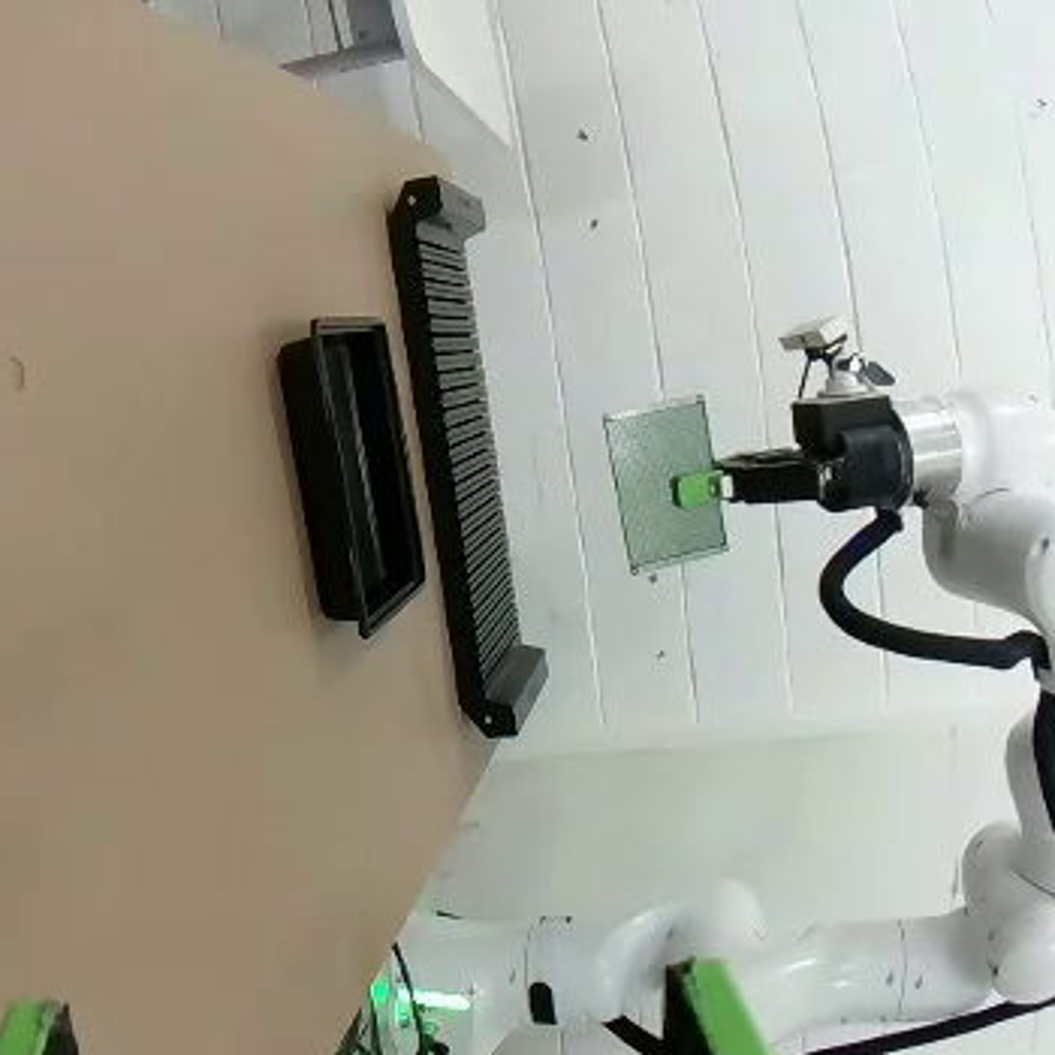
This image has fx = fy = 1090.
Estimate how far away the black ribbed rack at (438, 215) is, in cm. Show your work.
Actual size ≈ 47.4 cm
Edge pixels: (430, 180), (506, 732)
Apparent size = √((506 − 430)² + (732 − 180)²) = 557 px
Depth = focal length × actual size / apparent size = 1090 × 47.4 / 557 = 92.8 cm
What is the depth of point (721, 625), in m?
2.069
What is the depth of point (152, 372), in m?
0.471
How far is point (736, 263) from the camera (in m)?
1.879
